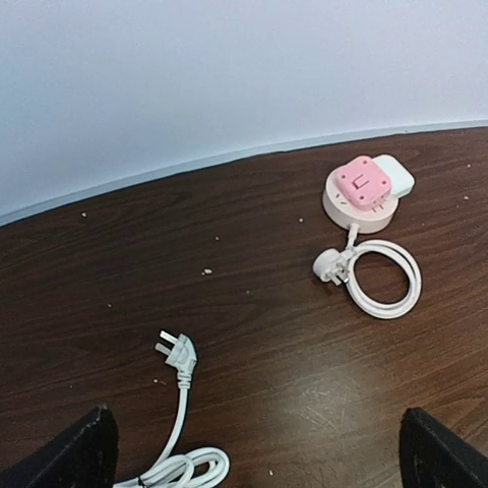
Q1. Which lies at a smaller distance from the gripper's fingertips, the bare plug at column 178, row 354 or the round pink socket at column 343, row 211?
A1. The bare plug

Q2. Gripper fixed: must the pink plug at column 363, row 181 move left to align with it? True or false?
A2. True

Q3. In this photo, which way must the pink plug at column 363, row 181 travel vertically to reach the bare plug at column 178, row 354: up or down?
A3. Down

